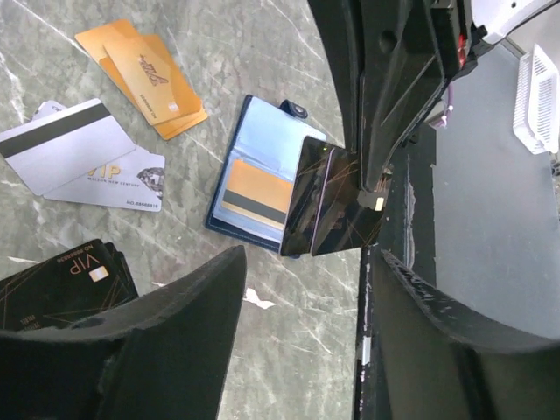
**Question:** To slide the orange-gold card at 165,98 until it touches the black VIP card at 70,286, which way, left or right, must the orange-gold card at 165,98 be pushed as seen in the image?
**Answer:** left

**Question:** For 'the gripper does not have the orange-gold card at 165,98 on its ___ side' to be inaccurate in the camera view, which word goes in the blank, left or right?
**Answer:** left

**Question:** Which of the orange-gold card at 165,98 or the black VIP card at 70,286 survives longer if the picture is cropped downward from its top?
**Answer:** the black VIP card

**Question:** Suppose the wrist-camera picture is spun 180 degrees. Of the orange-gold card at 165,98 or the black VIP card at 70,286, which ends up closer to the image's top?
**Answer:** the black VIP card

